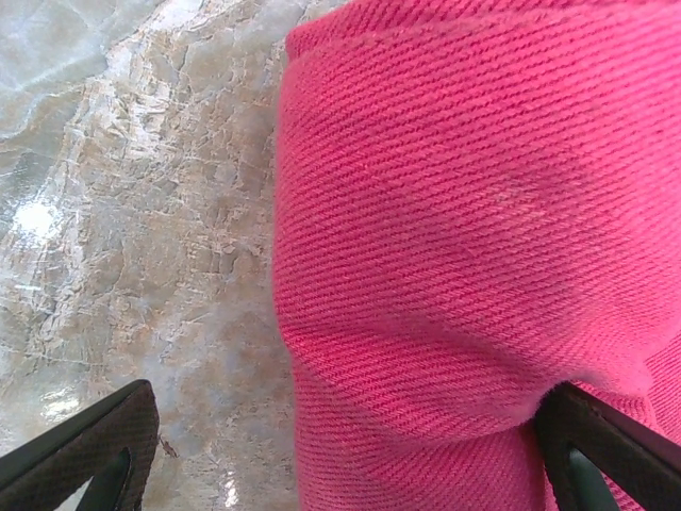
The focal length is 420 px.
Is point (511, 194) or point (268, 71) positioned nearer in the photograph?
point (511, 194)

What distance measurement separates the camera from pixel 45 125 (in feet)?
0.307

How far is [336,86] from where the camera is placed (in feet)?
0.229

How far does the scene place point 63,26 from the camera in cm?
9.2

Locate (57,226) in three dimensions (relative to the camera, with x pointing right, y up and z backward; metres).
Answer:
(-0.067, 0.008, -0.098)

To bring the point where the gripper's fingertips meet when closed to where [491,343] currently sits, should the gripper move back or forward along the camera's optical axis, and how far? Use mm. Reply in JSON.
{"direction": "back", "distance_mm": 25}

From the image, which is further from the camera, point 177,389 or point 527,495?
point 177,389

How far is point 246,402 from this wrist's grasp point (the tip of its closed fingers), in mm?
38

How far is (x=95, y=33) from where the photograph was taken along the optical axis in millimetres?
94

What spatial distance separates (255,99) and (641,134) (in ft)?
0.273

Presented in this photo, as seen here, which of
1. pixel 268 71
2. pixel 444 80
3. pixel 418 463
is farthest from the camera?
pixel 268 71

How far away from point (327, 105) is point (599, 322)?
0.196 ft

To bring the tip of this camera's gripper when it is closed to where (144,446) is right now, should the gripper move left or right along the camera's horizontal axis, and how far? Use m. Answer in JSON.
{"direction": "left", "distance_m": 0.044}

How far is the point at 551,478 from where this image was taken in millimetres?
88

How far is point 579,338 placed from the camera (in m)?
0.071

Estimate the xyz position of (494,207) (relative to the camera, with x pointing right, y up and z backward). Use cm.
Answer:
(2.4, 0.8, -6.5)

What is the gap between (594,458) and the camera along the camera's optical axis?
0.239 ft

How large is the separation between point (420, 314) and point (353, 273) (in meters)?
0.014

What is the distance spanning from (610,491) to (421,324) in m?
0.050

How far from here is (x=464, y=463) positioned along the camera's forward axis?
8.5 centimetres

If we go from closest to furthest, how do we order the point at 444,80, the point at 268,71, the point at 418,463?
the point at 444,80
the point at 418,463
the point at 268,71

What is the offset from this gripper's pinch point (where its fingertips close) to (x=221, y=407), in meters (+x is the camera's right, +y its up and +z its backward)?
(-0.035, -0.009, -0.021)

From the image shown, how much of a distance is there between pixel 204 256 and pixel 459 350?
0.069 meters

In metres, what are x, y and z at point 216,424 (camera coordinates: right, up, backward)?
(-0.035, -0.047, -0.117)

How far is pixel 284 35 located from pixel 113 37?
4.0 cm

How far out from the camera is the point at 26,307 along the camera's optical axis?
9.8 centimetres
